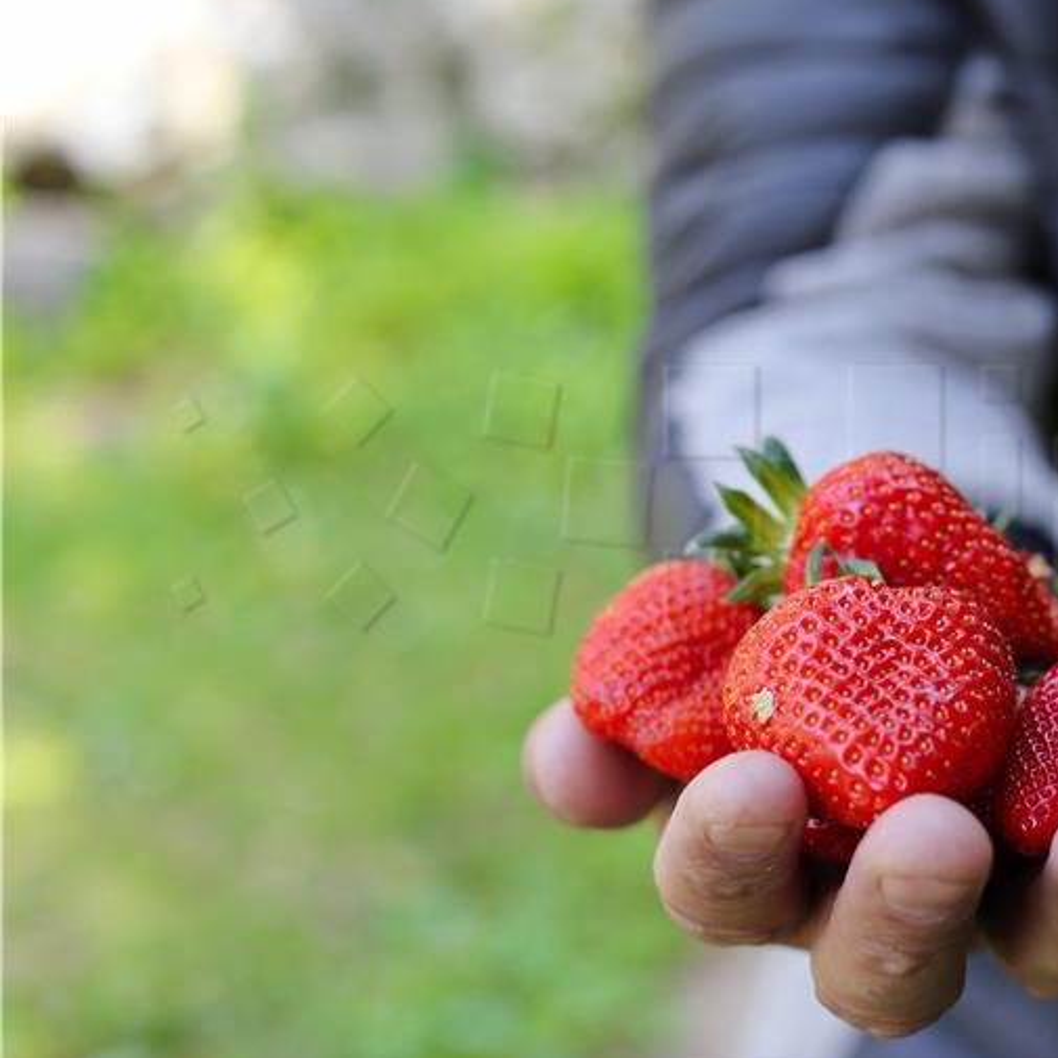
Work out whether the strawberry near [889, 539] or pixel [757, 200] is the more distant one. pixel [757, 200]
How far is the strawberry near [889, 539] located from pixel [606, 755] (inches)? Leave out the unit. 2.4
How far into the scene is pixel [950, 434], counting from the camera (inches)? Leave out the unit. 16.5
